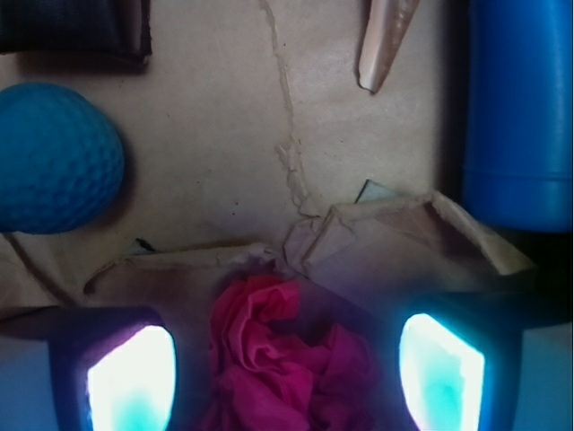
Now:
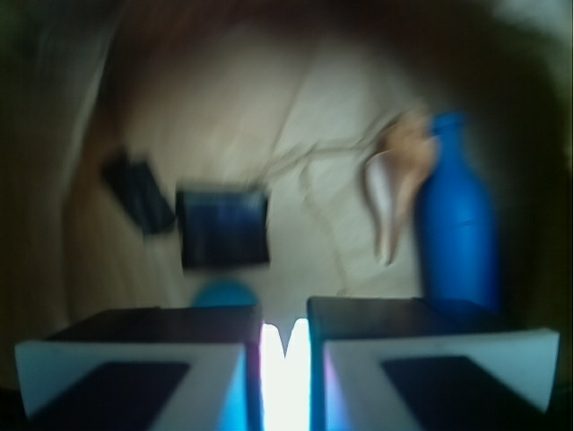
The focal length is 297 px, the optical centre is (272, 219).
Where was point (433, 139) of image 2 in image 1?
out of view
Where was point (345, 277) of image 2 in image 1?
[297, 118]
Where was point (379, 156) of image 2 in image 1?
out of view
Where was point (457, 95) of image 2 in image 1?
out of view
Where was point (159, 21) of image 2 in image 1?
out of view
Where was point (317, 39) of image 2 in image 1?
out of view
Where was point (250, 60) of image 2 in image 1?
out of view
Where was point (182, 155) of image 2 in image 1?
out of view
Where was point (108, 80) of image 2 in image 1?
out of view
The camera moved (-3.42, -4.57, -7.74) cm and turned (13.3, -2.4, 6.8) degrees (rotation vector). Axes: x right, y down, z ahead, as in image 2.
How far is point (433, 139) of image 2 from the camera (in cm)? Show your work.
In image 1: out of view, so can't triangulate
Depth by eye ≈ 14.4 cm
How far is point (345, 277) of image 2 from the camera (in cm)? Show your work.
In image 1: (297, 118)
Lens distortion: small
With the camera's turn undone = (297, 118) rotated by (-13.3, 2.4, -6.8) degrees = (300, 187)
Shift in y = 187 − 277 = -90 px
Pixels from centre = 187 − 219 = -32 px
Depth = (focal length × move down − pixels from centre × move ahead) ÷ shift = (297 × (-4.57) − (-32) × (-7.74)) ÷ (-90) = (-1357.29 − 247.68) ÷ (-90) = -1604.97 ÷ (-90) = 17.8 cm
